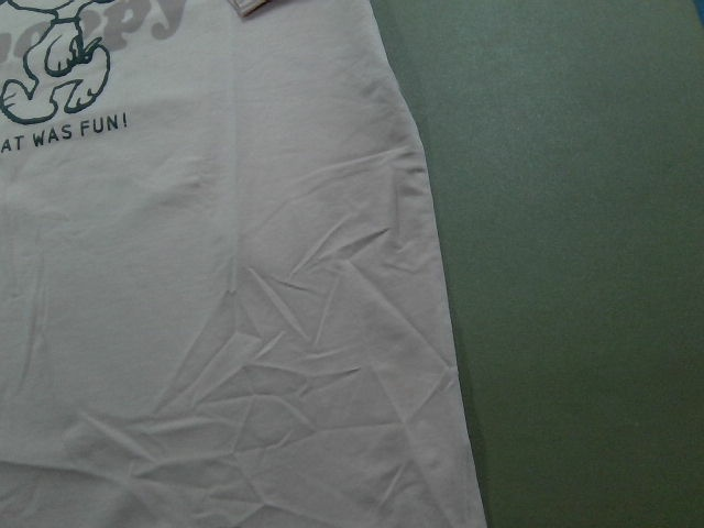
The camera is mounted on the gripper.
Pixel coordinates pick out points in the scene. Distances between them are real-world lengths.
the spot at x=17, y=441 → the spot at x=297, y=329 length ... 17 centimeters.
spatial distance the spot at x=231, y=471 to the spot at x=510, y=314 ... 16 centimeters.
the spot at x=92, y=358 distance from lens ... 28 centimeters.
the spot at x=297, y=329 depth estimate ... 27 centimeters.
sensor-to-spot at x=231, y=471 distance ... 25 centimeters.
the spot at x=510, y=314 depth estimate ... 25 centimeters.
3D dist the spot at x=622, y=158 to the spot at x=344, y=288 ... 16 centimeters.
